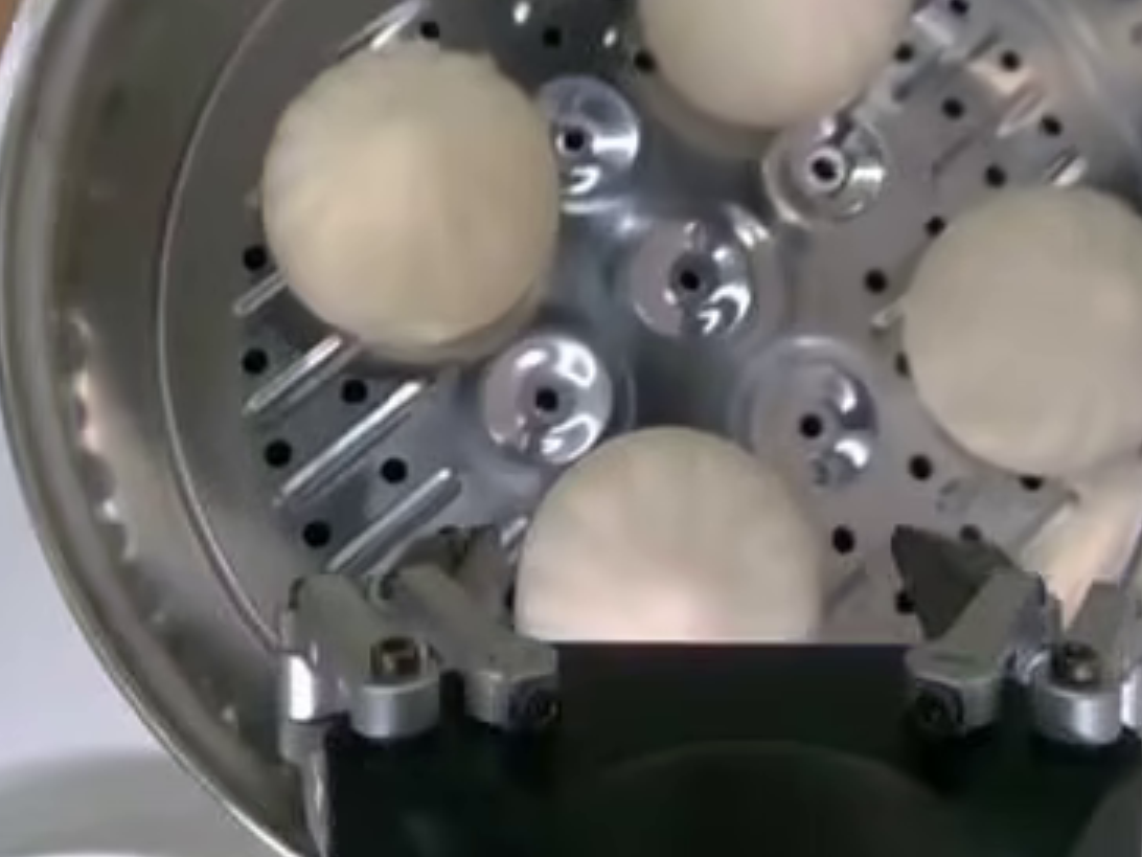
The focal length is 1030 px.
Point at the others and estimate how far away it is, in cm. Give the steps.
Location: (409, 193)
Endpoints: (374, 345), (447, 50)
Size in pixels = sqrt((447 - 374)^2 + (345 - 50)^2) = 304 px
Actual size ≈ 7.6 cm
Depth = focal length * actual size / size in pixels = 1030 * 7.6 / 304 = 25.8 cm
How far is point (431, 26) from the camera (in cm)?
29.6
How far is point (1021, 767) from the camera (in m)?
0.14
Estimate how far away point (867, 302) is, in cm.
28.8
